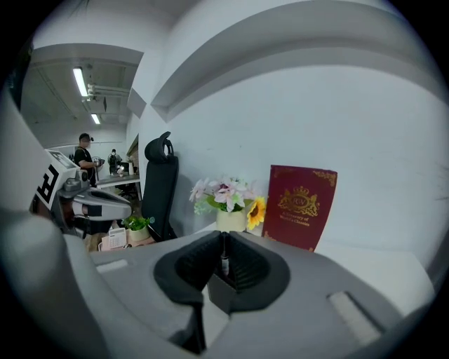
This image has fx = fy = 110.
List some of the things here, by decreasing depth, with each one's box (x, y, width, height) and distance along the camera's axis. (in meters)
- black office chair: [142, 132, 37, 109]; 0.546 m
- flower pot: [128, 227, 22, 15]; 0.507 m
- green potted plant: [122, 216, 28, 26]; 0.496 m
- flower pot: [216, 210, 30, 22]; 0.311 m
- dark red book: [262, 165, 75, 86]; 0.217 m

